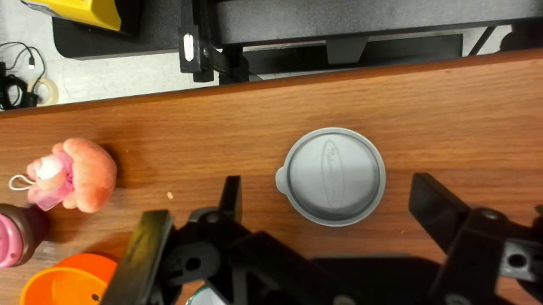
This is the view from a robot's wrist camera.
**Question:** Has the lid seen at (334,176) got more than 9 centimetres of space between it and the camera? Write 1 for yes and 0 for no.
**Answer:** 1

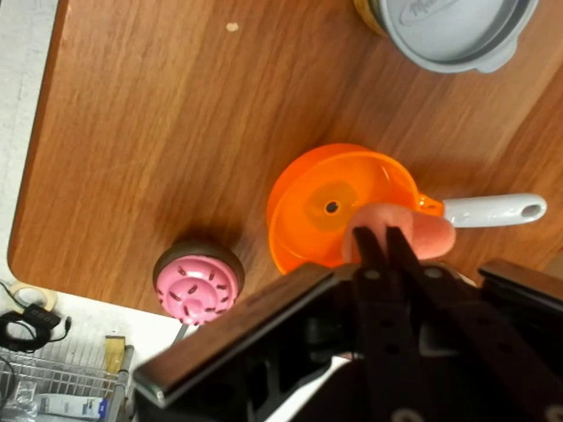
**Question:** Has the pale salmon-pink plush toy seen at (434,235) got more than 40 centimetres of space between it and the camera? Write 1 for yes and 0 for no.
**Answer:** 0

